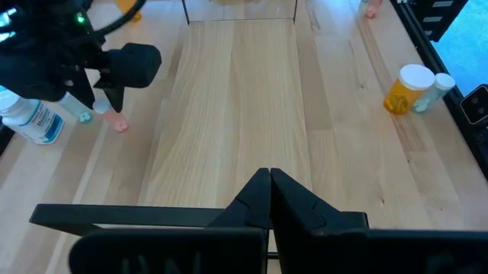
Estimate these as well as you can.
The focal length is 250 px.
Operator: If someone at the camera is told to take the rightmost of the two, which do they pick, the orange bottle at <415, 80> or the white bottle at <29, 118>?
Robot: the orange bottle
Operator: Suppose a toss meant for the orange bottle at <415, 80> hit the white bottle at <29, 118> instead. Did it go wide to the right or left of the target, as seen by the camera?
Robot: left
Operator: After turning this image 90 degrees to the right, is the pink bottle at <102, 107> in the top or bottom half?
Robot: top
